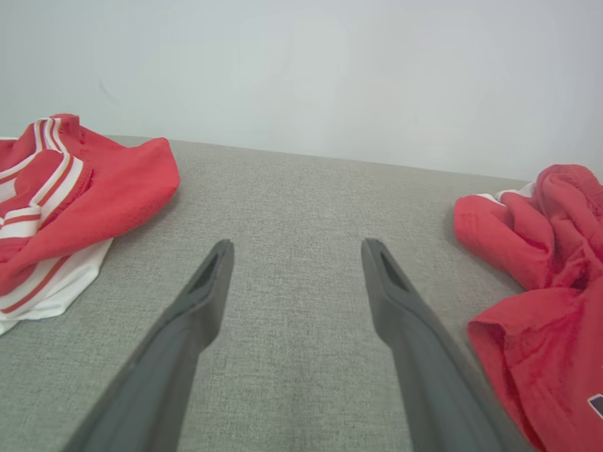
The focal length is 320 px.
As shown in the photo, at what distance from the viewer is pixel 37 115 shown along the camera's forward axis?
557 mm

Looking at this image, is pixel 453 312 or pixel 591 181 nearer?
pixel 453 312

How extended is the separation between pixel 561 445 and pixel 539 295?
9.5 cm

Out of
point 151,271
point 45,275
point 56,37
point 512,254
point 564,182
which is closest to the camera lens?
point 45,275

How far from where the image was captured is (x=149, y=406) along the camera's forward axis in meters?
0.058

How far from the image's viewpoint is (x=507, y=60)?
0.542m

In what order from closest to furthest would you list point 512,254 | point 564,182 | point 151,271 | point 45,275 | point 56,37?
point 45,275 → point 151,271 → point 512,254 → point 564,182 → point 56,37

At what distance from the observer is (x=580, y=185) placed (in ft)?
0.963

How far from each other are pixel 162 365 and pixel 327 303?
157 mm

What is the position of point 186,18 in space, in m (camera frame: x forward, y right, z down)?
(0.497, -0.182, -0.328)

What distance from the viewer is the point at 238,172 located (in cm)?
35.7

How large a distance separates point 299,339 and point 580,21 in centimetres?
69.2

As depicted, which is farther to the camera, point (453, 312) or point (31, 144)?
point (31, 144)

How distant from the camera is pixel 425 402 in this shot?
6.2 centimetres

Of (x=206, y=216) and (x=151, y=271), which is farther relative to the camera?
(x=206, y=216)

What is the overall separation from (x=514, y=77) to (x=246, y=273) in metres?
0.603

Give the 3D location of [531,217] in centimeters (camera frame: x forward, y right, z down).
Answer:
(26.9, 19.6, -0.7)

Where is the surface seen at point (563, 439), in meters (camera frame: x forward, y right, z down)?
(0.153, 0.136, 0.110)

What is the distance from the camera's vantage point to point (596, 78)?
55.7cm

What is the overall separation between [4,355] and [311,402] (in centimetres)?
17.2

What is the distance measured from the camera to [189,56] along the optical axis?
1.722 feet

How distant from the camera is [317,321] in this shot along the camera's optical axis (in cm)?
20.1

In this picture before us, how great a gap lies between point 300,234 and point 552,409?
0.196 m
